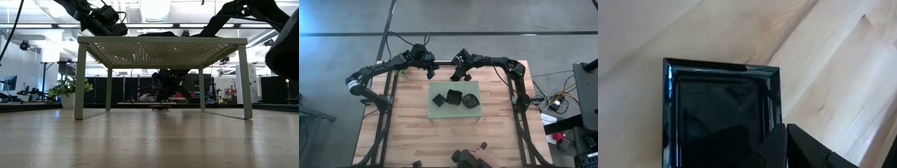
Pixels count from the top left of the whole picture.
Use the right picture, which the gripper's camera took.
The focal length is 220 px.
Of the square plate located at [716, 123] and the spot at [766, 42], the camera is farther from the spot at [766, 42].
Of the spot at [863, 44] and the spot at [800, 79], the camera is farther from the spot at [863, 44].
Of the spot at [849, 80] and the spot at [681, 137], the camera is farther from the spot at [849, 80].
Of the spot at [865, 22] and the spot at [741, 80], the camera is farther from the spot at [865, 22].
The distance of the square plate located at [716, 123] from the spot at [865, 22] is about 6 in.
